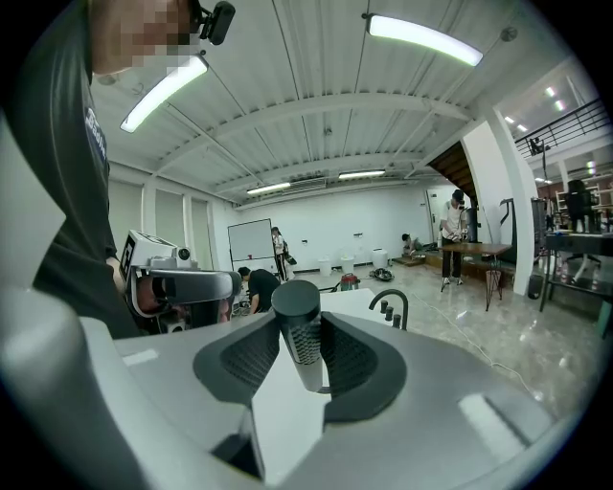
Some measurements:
Estimate how far from the lens the spot at (x=303, y=170) is. 3.26 m
The spot at (x=363, y=195) or the spot at (x=421, y=254): which one is farther away from the camera? The spot at (x=363, y=195)
How far does the camera sit from the spot at (x=406, y=251)? 4.25 m
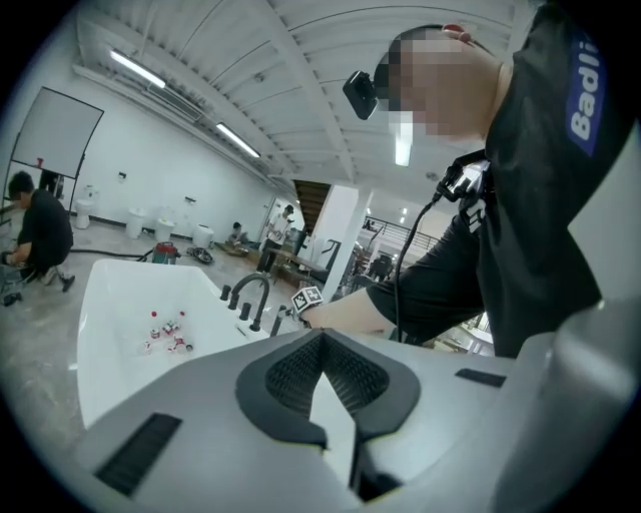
Estimate how far from the lens the spot at (x=200, y=241) is. 3.28 m
The spot at (x=275, y=147) or the spot at (x=215, y=321): which one is farther away from the camera? The spot at (x=275, y=147)
How far does the camera sit from the spot at (x=192, y=166)? 2.81 m
